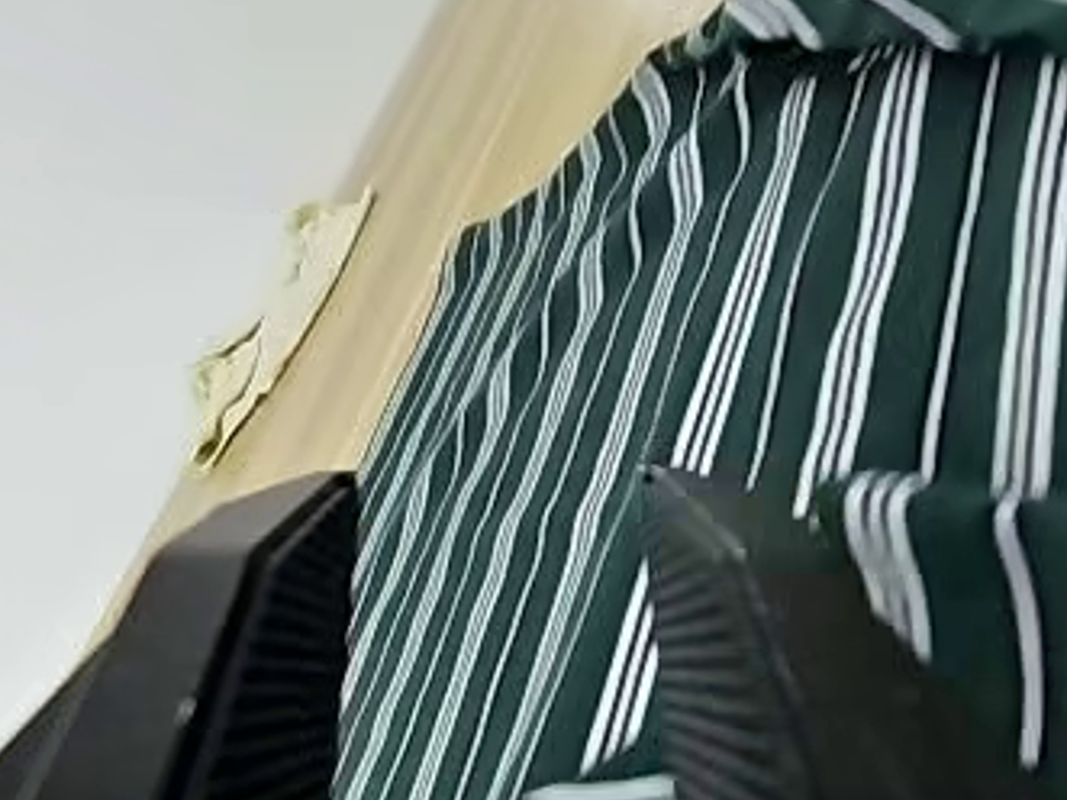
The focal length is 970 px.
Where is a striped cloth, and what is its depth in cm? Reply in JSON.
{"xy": [1039, 237], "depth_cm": 15.7}
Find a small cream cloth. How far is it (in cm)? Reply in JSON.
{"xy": [243, 366], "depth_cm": 71.6}
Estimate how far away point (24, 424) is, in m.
0.662
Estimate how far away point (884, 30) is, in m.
0.212
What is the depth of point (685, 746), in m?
0.085
